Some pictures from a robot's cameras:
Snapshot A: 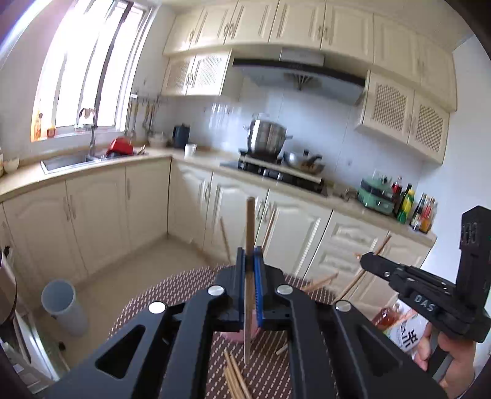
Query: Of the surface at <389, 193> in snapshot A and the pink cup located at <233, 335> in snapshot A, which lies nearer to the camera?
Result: the pink cup located at <233, 335> in snapshot A
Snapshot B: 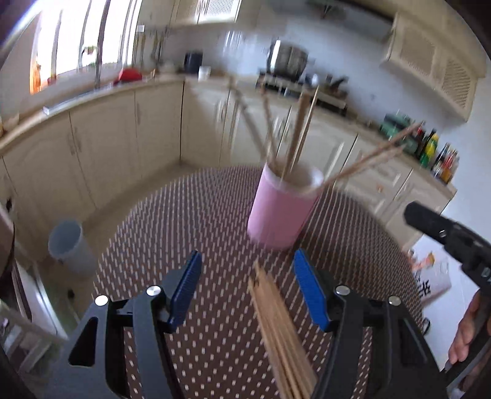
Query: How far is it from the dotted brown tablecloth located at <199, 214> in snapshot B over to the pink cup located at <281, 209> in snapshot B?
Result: 0.139m
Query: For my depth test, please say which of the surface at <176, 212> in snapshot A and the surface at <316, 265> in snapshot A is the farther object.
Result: the surface at <176, 212> in snapshot A
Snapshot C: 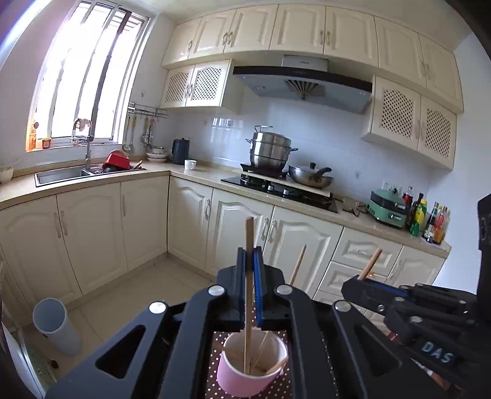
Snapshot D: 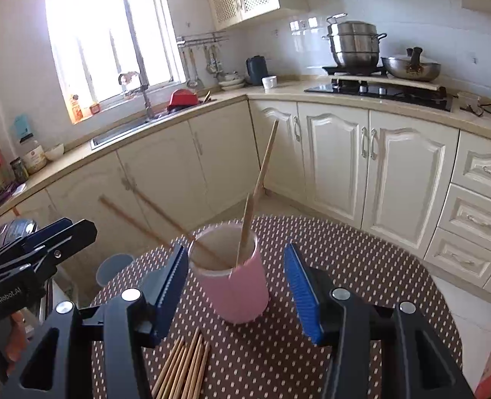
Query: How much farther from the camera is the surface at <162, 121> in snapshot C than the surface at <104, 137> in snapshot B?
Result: 0.893m
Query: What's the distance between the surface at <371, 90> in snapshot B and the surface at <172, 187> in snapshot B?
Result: 1.564m
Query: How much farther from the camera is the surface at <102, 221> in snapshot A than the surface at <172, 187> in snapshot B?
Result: 0.591m
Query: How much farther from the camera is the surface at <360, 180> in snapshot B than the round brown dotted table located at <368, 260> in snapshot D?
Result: 0.662m
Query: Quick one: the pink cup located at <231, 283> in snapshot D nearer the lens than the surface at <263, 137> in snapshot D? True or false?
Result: true
